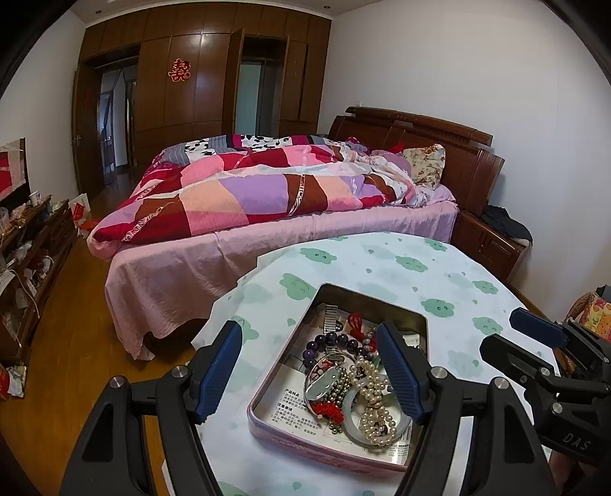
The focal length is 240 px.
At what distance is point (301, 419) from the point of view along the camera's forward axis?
0.607 feet

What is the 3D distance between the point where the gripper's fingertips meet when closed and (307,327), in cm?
16.4

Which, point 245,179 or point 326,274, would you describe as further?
point 245,179

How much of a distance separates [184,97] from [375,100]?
229.7 cm

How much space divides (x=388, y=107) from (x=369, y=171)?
1402 mm

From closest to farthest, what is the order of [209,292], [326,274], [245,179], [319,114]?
[326,274], [209,292], [245,179], [319,114]

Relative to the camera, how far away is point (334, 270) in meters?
0.396

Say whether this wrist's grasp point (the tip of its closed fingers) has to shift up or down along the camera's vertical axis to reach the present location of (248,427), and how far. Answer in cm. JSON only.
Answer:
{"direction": "down", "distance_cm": 11.8}

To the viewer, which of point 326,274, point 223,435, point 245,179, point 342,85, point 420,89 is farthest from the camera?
point 342,85

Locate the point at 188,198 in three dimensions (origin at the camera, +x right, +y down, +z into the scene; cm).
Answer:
(-41.8, -22.4, 72.5)

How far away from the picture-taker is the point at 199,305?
2.518 ft

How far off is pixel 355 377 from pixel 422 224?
1206mm

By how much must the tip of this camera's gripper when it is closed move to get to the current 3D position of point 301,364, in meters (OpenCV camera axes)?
(-0.007, 0.076, 0.111)

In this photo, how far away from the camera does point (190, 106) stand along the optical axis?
2179 millimetres

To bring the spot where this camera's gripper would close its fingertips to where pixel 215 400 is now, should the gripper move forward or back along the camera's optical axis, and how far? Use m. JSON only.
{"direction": "back", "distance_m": 0.058}

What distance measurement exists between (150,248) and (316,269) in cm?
57.5

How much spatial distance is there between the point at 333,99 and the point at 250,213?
2.920 meters

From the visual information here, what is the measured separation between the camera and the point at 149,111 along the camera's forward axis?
192.3 centimetres

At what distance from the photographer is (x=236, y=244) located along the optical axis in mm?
755

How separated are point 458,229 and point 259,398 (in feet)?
5.326

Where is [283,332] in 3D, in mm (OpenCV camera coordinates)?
(-30, 84, 276)

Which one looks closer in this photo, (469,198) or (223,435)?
(223,435)

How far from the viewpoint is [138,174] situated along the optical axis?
2291 millimetres

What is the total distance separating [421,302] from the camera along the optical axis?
0.355 meters

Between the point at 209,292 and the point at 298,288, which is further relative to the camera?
the point at 209,292

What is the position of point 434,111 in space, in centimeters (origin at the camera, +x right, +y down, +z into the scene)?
(112.6, -135.5, 155.3)

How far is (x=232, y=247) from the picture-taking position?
2.454 ft
